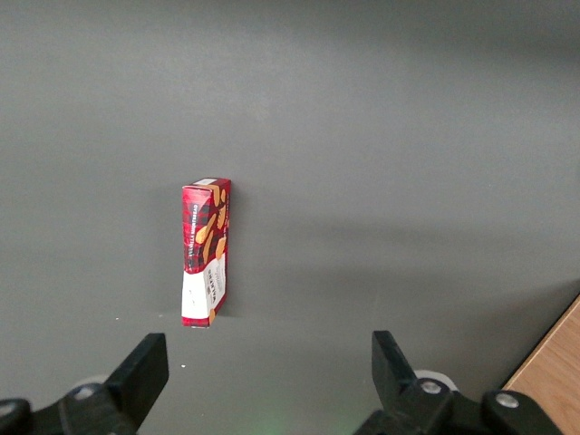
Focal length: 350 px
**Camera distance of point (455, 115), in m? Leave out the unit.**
0.502

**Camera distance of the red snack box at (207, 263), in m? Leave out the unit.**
0.510

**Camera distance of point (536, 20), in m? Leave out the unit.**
0.469

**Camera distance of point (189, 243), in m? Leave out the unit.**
0.471

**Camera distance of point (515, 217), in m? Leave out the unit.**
0.541

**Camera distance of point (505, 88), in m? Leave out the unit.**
0.493

